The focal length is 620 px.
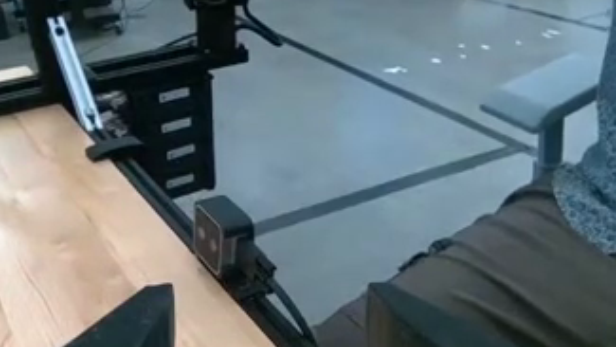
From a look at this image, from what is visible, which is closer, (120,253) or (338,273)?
(120,253)

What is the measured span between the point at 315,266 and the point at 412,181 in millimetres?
648

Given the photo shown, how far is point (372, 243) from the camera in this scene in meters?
1.99

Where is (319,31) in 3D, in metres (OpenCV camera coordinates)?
(0.056, -0.906, 4.039)

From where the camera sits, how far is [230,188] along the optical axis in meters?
2.27

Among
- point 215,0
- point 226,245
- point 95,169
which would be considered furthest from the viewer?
point 215,0

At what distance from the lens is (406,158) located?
98.66 inches

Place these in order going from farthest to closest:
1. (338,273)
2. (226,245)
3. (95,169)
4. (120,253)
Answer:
1. (338,273)
2. (95,169)
3. (120,253)
4. (226,245)

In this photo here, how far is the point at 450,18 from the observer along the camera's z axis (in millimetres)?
4268

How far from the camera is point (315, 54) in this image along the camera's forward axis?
365.8 centimetres

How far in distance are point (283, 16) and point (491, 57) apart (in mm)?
1492

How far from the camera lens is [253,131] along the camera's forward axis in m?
2.72

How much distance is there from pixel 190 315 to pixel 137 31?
3554 mm

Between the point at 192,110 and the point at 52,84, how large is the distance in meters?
0.20

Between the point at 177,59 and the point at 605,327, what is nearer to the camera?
the point at 605,327

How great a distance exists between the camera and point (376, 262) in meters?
1.90

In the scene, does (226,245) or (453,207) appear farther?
(453,207)

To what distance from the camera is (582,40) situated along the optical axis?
383.7 cm

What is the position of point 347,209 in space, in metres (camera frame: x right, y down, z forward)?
(0.129, 0.126, 2.163)

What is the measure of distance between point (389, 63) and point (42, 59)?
2887mm

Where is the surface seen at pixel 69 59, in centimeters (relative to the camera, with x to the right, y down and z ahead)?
(-28.7, -13.8, 71.3)

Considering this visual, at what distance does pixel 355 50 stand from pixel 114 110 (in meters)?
2.99

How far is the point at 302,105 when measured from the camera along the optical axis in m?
2.98
